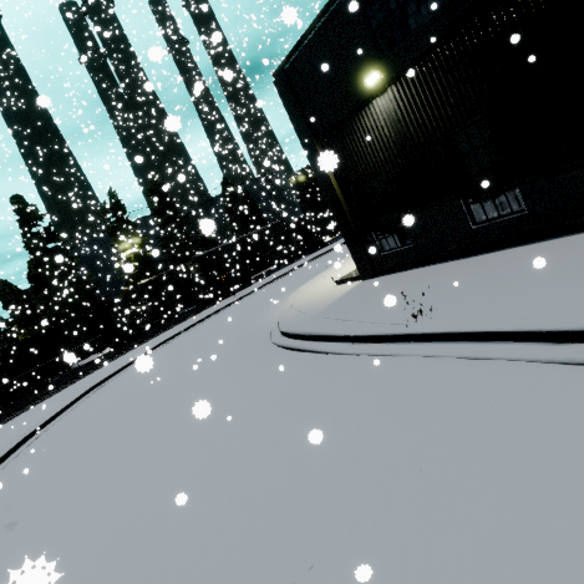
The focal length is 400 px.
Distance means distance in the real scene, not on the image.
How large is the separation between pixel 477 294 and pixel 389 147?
565 centimetres

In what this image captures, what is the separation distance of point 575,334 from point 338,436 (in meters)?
3.28

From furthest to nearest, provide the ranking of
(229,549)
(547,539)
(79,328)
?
1. (79,328)
2. (229,549)
3. (547,539)

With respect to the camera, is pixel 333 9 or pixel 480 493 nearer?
pixel 480 493

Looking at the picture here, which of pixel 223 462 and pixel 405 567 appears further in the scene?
pixel 223 462

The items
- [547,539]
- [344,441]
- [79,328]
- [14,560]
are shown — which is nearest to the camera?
[547,539]

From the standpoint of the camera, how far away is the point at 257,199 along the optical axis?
61.8 meters

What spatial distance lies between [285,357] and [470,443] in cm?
655

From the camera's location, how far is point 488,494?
3542mm

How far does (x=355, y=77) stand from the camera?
11.3 meters

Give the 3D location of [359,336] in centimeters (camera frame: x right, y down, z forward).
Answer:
(144, 96, 866)

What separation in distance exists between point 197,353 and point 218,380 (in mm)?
6532

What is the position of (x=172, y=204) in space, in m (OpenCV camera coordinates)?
(-14.80, -10.81, 48.71)

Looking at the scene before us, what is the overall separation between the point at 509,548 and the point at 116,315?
127 feet

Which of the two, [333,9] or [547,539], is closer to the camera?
[547,539]

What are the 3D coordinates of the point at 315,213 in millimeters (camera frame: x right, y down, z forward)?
(2745, -9270, 46688)

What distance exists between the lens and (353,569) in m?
3.43

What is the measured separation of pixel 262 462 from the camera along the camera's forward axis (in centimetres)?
582

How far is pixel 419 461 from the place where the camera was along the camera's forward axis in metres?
4.36

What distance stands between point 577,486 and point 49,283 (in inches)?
2141

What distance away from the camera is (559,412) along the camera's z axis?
163 inches

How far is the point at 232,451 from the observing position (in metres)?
6.61

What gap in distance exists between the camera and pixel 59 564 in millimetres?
5635
